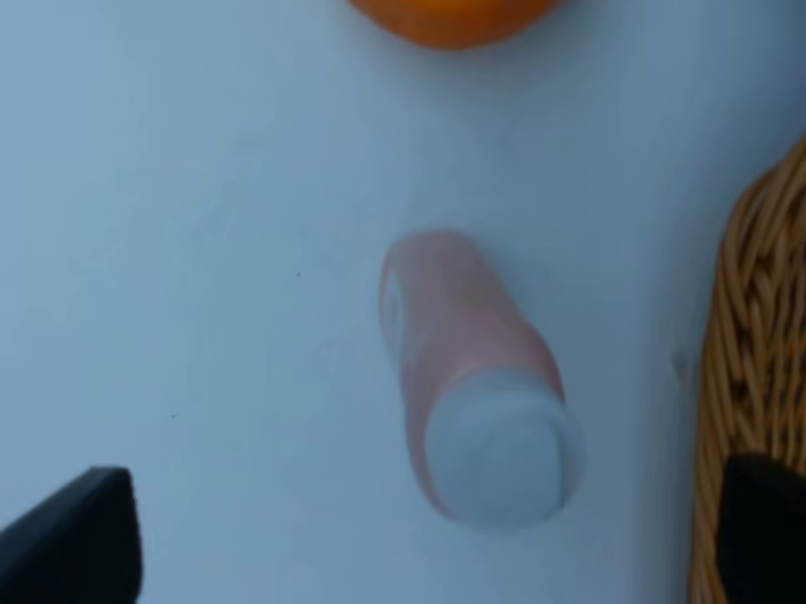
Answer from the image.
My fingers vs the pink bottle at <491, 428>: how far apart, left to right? Right 1.2 cm
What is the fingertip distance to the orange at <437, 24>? Approx. 13.0 cm
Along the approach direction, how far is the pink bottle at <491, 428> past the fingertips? Approx. 1.9 cm
